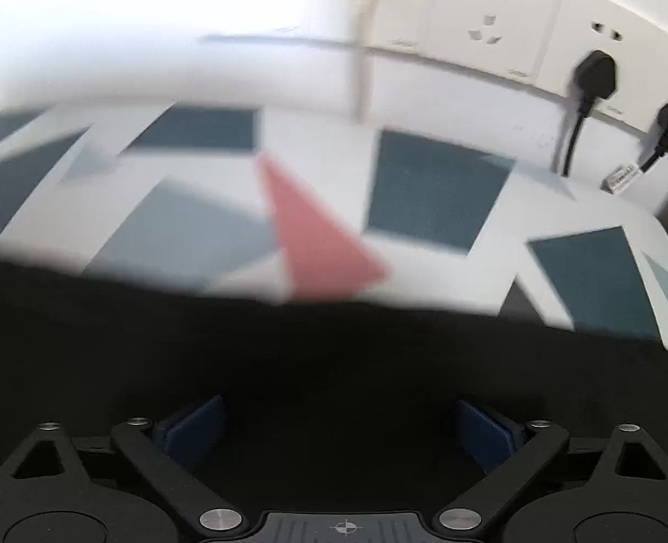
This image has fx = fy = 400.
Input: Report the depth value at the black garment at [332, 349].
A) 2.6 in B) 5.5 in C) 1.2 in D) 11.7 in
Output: B
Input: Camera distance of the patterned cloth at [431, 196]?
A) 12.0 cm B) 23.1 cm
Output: B
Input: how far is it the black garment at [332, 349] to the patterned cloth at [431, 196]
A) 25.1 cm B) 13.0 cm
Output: B
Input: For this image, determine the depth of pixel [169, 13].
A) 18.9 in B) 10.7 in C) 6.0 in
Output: B
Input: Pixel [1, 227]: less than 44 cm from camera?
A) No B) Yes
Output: B
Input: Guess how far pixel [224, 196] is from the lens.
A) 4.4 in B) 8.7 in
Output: B
